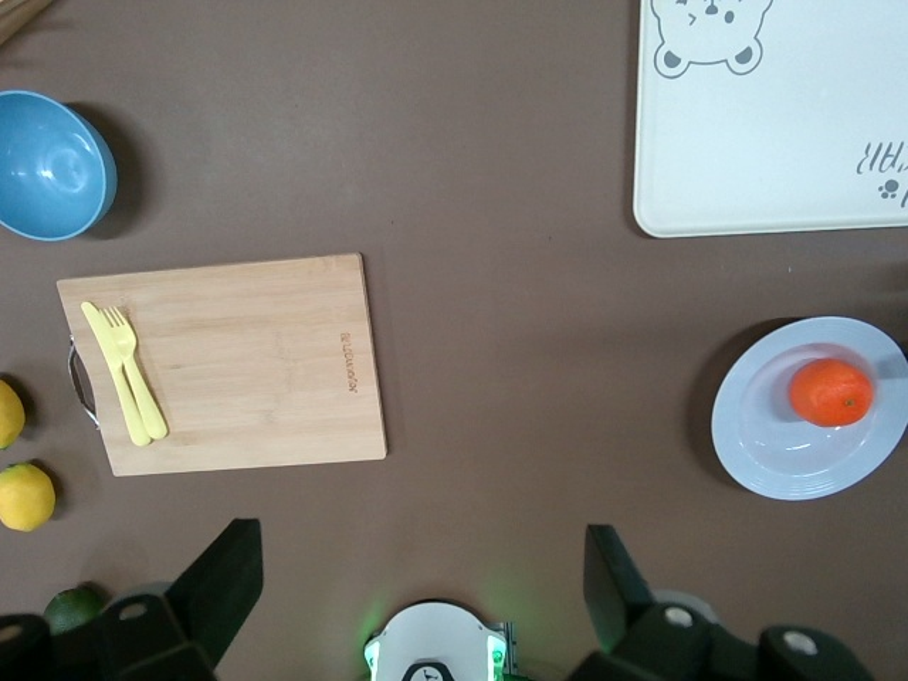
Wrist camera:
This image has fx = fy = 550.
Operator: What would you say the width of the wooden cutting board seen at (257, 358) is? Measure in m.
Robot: 0.32 meters
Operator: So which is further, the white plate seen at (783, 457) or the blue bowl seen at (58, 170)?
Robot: the white plate
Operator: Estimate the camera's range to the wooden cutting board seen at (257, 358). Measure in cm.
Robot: 61 centimeters
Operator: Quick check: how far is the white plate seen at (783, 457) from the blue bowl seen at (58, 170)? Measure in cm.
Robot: 85 centimeters
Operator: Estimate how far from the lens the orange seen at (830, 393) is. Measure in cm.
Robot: 57 centimeters
